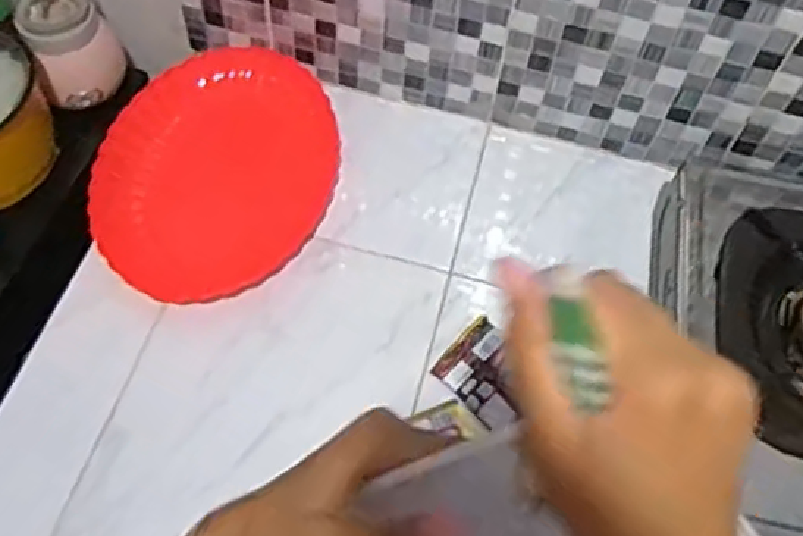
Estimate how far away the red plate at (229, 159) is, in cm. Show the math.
Edge pixels: (213, 49), (213, 301)
Real size ≈ 25.5 cm
Size in pixels = 301 - 49 = 252 px
Focal length ≈ 820 px
Distance = focal length · real size / size in pixels = 820 · 25.5 / 252 = 83.0 cm
